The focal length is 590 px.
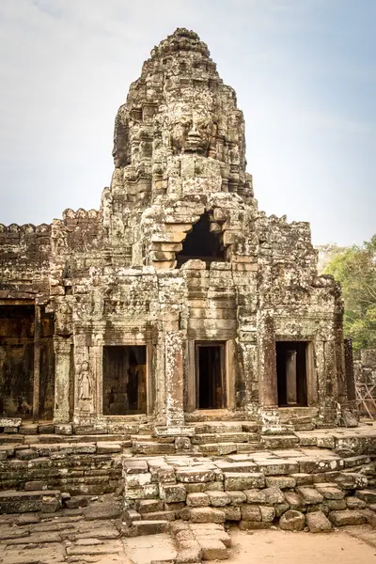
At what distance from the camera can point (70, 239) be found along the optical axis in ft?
54.9

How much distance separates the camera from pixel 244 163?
17000 mm

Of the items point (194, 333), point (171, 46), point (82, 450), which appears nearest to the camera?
point (82, 450)

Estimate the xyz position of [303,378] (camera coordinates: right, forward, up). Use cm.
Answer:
(275, 1417, -230)

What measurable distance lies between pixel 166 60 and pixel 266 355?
28.1ft

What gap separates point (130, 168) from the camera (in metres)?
15.9

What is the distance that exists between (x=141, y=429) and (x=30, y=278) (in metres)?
6.67

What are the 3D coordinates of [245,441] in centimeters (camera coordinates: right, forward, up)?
(116, 1186, -319)

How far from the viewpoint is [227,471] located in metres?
9.22

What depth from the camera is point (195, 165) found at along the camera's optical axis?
571 inches

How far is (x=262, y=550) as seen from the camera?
7.53 metres

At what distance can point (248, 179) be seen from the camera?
16812 millimetres

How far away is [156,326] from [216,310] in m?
1.51

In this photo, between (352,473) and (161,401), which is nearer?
(352,473)

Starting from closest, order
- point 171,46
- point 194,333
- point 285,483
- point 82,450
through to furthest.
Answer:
point 285,483, point 82,450, point 194,333, point 171,46

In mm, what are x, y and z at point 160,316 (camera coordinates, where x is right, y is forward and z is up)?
(-593, 12688, -734)

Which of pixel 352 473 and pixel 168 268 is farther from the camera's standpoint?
pixel 168 268

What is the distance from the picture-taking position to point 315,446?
1151 centimetres

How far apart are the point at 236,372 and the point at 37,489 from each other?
16.5 feet

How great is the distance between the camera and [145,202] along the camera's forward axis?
615 inches

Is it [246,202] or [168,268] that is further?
[246,202]

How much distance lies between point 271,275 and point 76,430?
530cm

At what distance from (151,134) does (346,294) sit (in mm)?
17748
